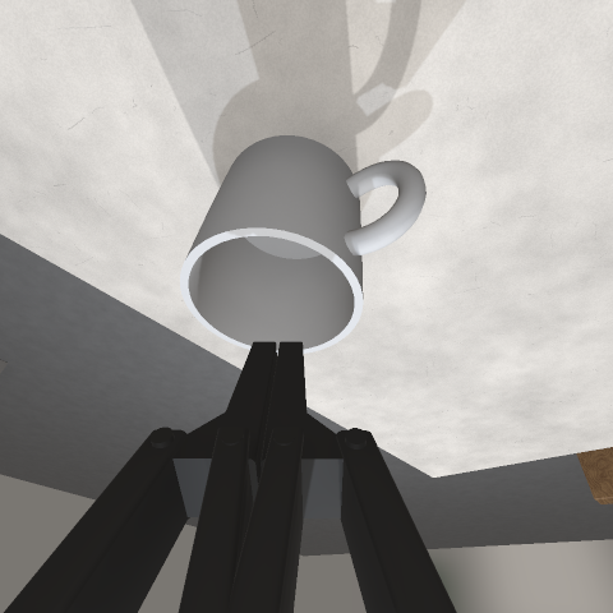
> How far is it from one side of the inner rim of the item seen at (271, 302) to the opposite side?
6.6 cm
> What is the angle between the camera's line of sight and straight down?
48 deg
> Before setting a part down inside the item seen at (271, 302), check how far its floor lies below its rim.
6.5 cm
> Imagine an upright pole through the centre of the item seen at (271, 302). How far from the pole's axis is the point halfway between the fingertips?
1.0 cm
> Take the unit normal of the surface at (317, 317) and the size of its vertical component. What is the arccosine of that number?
90 deg
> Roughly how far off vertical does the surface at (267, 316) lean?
0 deg
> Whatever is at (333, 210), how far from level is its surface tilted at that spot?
90 deg
